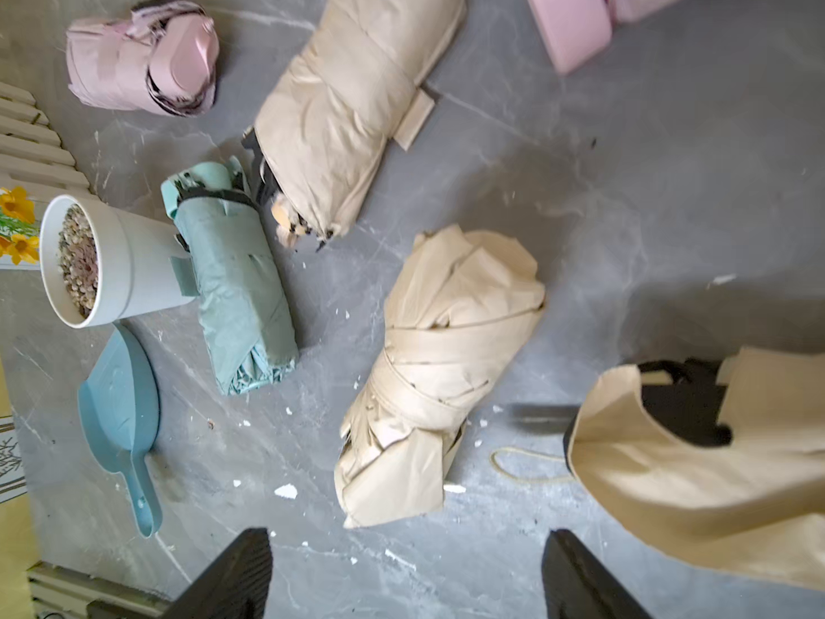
1. gripper to the beige umbrella: go left or go right?
A. left B. right
B
2. Along the direction of approach, how far does the beige umbrella lie ahead of the tips?
A. 7.3 inches B. 2.1 inches C. 13.5 inches D. 3.9 inches
D
